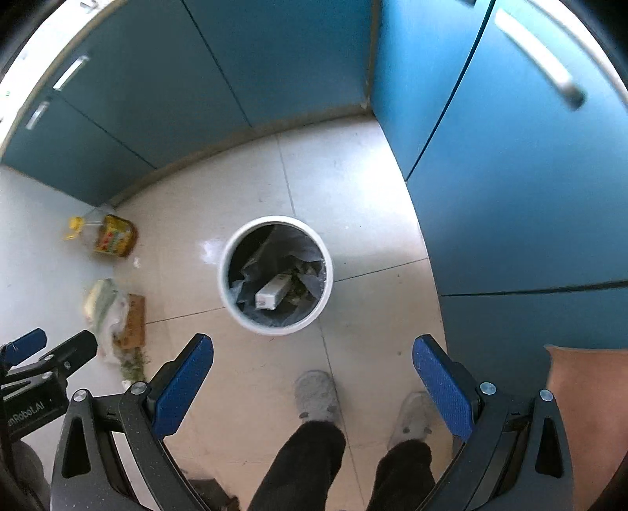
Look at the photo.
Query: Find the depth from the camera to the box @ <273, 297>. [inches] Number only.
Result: 21.6
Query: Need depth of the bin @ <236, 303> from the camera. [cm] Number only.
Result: 50.7
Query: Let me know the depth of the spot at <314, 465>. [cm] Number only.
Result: 38.3
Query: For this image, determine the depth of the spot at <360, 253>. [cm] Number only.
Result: 72.5
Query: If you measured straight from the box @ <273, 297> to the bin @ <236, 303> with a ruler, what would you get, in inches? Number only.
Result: 3.4
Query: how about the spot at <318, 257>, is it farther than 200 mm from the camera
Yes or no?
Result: yes
